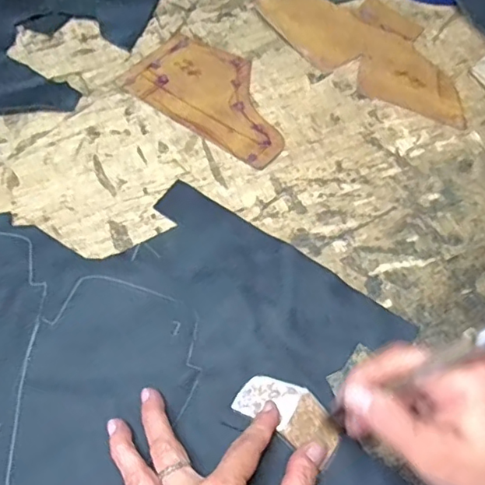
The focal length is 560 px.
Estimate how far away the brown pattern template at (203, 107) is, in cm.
42.9
